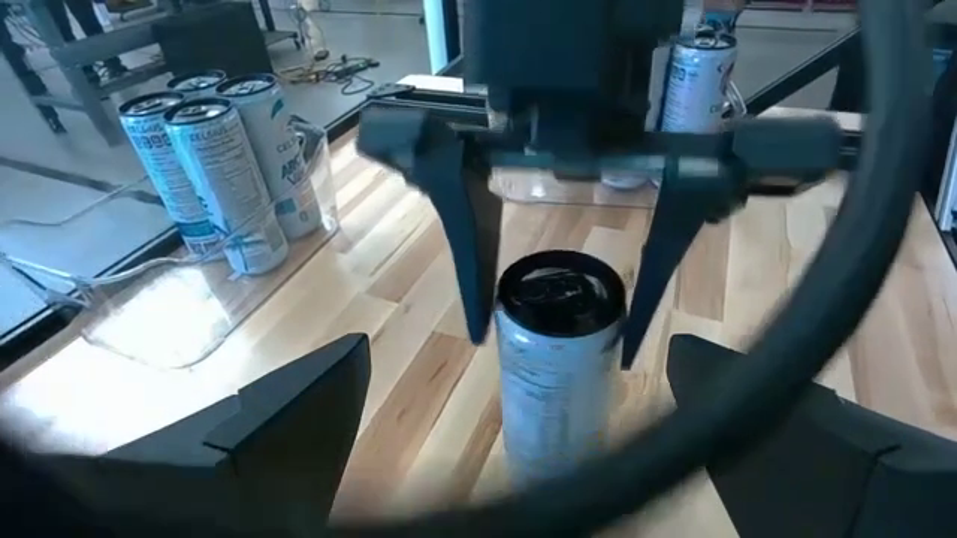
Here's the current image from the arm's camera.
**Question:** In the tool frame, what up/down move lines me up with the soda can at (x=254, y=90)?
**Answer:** 6.2 centimetres up

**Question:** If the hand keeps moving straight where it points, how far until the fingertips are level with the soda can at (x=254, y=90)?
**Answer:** 36.6 centimetres

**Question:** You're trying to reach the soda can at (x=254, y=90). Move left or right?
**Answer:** left

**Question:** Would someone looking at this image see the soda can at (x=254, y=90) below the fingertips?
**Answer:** no

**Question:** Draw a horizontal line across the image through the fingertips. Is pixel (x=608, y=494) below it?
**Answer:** yes

